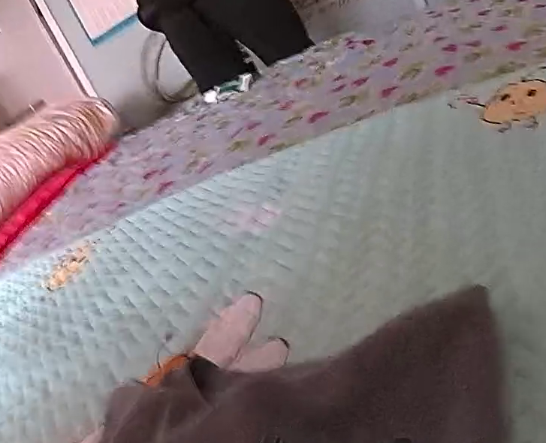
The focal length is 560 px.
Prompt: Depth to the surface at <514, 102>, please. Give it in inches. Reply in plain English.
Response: From where the picture was taken, the surface at <514, 102> is about 18 inches away.

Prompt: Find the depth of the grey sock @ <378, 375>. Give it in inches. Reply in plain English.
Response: Along the camera's viewing axis, the grey sock @ <378, 375> is 8 inches out.

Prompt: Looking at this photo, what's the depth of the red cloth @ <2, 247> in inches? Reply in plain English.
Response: In camera coordinates, the red cloth @ <2, 247> has a depth of 44 inches.

